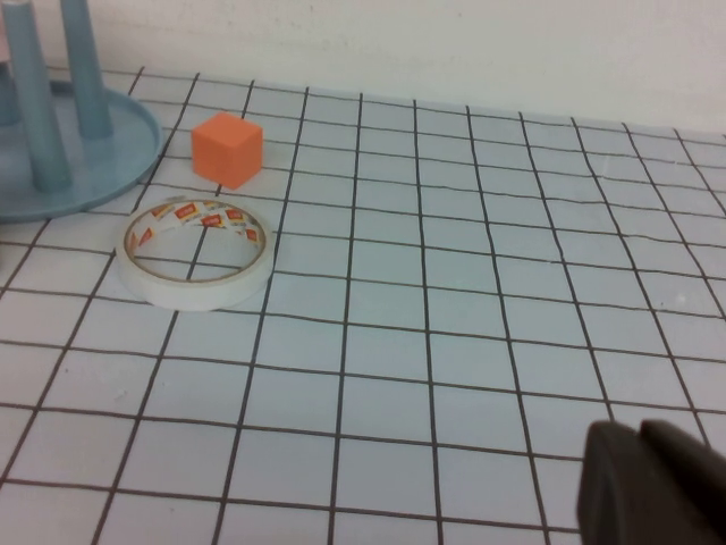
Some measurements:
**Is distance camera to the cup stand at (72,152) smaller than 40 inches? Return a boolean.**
true

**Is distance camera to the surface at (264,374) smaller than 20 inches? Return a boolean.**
true

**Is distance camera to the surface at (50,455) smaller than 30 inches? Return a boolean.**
true

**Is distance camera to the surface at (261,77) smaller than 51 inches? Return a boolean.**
true

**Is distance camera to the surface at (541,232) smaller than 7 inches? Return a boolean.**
false

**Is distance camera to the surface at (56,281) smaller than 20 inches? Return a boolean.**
true

